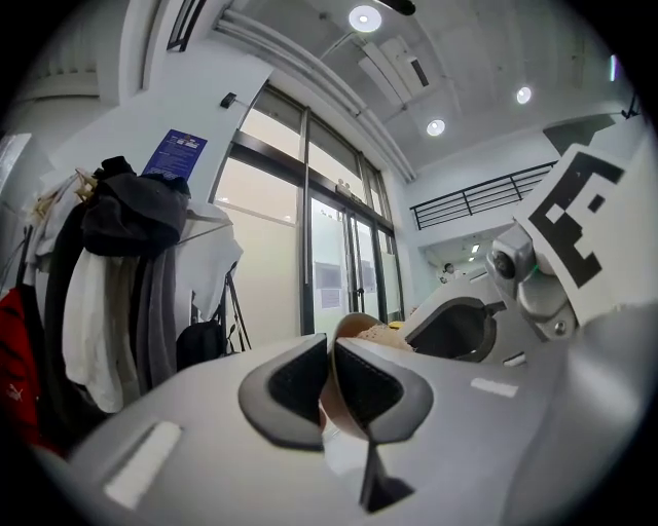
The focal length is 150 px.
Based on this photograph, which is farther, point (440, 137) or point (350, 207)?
point (440, 137)

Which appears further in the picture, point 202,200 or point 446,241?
point 446,241

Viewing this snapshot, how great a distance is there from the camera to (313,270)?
1.661 m

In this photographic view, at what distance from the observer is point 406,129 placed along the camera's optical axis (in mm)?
3323

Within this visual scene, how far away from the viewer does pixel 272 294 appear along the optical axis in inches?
51.93

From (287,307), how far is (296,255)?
536 mm

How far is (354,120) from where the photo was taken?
2.584 meters

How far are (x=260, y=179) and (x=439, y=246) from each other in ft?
16.108

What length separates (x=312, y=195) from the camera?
6.099ft

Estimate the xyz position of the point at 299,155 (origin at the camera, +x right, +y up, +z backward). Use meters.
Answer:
(-0.374, 1.447, -1.858)

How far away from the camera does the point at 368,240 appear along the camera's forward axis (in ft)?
8.710

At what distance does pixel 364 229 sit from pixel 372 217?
1.166 feet

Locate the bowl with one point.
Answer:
(357, 326)

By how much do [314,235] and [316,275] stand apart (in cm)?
46.0

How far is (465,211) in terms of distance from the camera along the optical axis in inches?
128.26

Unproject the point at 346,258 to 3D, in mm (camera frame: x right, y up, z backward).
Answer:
(270, 44, -2105)

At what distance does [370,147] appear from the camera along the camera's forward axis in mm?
3103

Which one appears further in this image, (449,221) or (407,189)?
(407,189)
